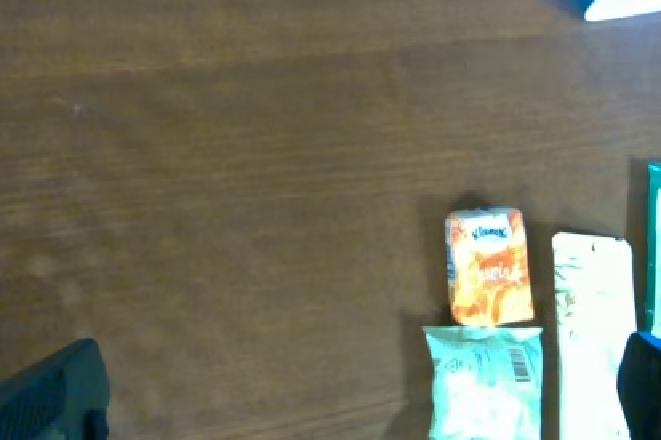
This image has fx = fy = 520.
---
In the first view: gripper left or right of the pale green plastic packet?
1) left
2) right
1
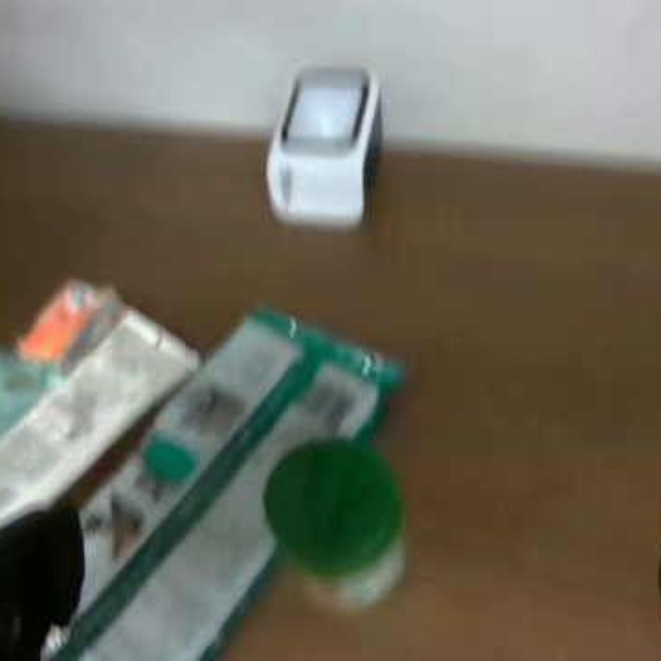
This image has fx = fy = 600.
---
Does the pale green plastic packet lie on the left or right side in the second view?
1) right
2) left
2
